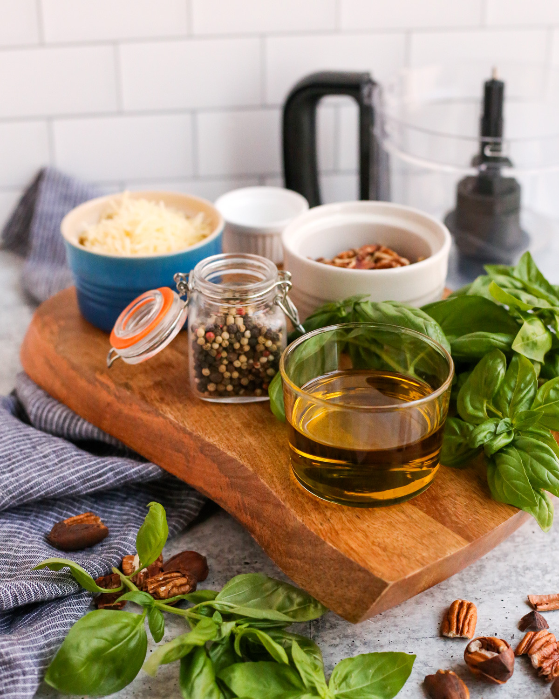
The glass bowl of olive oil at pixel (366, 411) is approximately ninety-four millimetres in width.
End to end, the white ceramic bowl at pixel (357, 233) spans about one hundred three millimetres.
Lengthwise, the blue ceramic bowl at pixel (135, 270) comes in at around one hundred one millimetres.
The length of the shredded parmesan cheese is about eighty-three millimetres.
